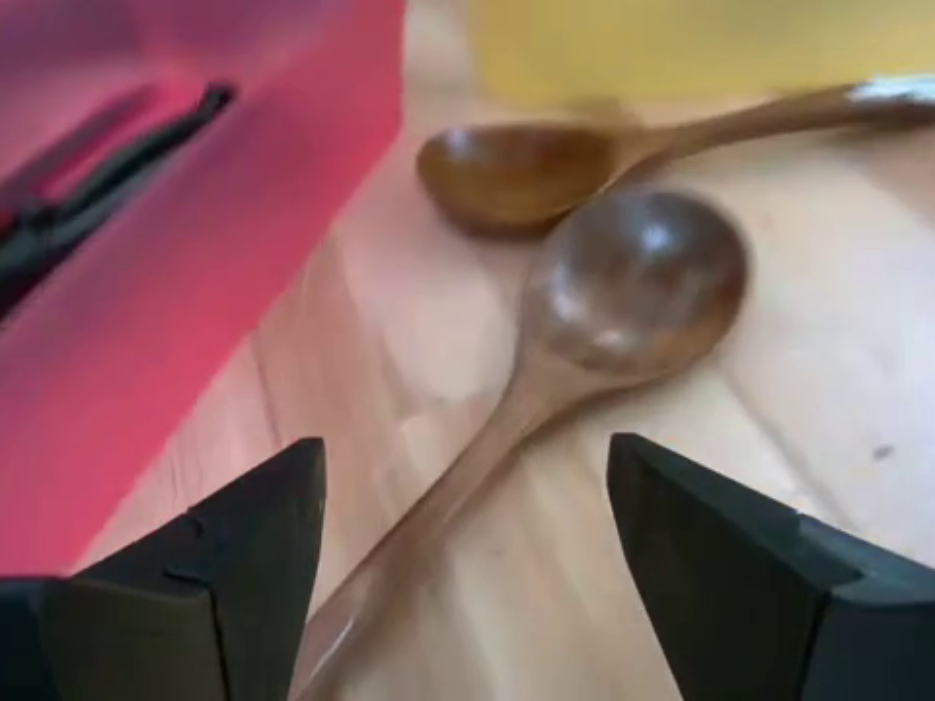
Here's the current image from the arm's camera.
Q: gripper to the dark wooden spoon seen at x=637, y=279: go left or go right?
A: right
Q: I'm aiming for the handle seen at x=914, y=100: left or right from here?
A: Right.
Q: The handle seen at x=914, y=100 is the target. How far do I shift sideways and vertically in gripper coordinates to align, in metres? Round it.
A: You'd move 0.16 m right and 0.07 m up.
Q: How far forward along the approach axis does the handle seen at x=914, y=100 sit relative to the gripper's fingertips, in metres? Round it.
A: Looks like 0.14 m.
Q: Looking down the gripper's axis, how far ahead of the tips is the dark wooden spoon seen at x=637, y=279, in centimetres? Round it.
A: Something like 7 cm.
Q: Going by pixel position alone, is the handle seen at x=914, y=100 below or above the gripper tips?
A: The handle seen at x=914, y=100 appears above the gripper tips in the picture.
